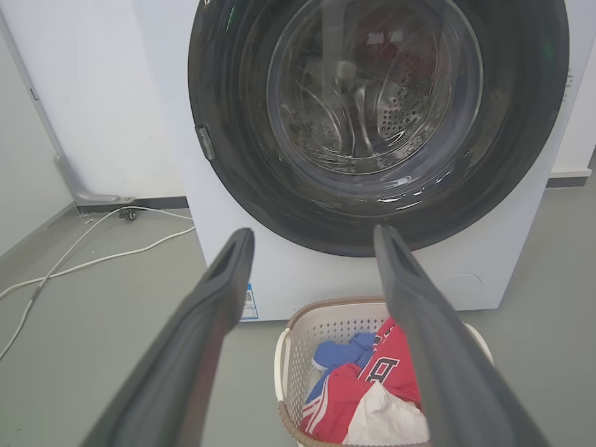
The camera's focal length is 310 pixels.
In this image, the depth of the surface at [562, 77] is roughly 13.5 in.
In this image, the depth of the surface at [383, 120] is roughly 19.1 in.
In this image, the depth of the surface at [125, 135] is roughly 43.3 in.
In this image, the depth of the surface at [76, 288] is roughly 36.0 in.
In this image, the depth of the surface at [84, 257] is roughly 40.7 in.
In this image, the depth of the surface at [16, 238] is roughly 39.0 in.
